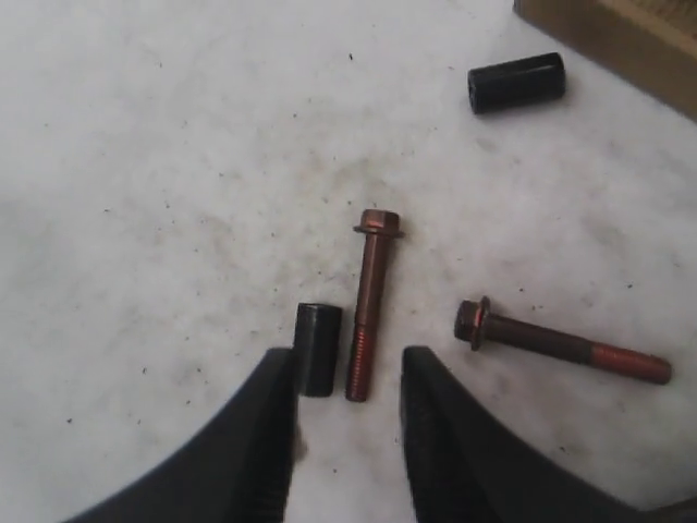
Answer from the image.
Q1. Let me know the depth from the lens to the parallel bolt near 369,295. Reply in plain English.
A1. The camera is 20.7 centimeters from the parallel bolt near 369,295.

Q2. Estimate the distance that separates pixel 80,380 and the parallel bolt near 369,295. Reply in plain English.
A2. Roughly 13.4 centimeters in a straight line.

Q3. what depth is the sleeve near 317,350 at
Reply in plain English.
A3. Around 20.3 centimeters.

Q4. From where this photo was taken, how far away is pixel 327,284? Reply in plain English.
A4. I'd say 22.0 centimeters.

